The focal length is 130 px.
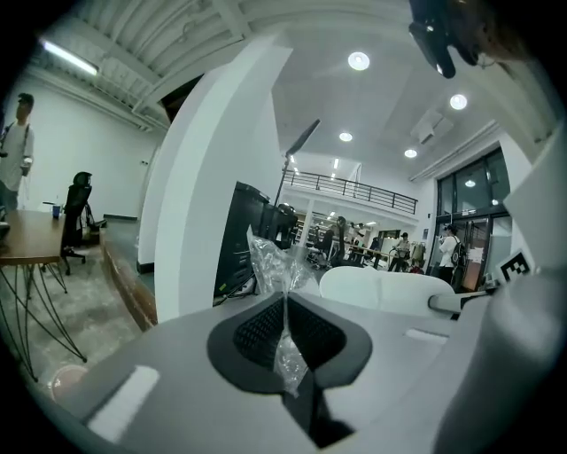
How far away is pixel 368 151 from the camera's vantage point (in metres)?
4.868

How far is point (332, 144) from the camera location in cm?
529.9

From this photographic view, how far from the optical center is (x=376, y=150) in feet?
15.317

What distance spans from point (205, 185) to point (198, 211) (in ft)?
0.338

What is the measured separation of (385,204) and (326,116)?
4.495 m

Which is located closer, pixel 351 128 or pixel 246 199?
pixel 246 199

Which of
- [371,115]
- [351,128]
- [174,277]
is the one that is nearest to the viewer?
[174,277]

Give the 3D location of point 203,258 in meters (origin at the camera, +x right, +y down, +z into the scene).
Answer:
(-0.354, 0.140, 0.529)

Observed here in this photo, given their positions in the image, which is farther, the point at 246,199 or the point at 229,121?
the point at 246,199

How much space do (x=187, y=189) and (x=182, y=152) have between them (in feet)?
0.664

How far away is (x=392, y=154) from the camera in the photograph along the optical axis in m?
4.477

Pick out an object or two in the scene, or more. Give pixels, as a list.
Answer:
- clear plastic bag (275, 267)

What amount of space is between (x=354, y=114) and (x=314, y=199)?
3771 millimetres

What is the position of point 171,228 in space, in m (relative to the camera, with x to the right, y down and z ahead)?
(-0.438, 0.007, 0.432)

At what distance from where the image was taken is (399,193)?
5040 mm

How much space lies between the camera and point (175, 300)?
0.417 meters

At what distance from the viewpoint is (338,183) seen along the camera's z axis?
574.7 cm

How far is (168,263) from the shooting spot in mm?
429
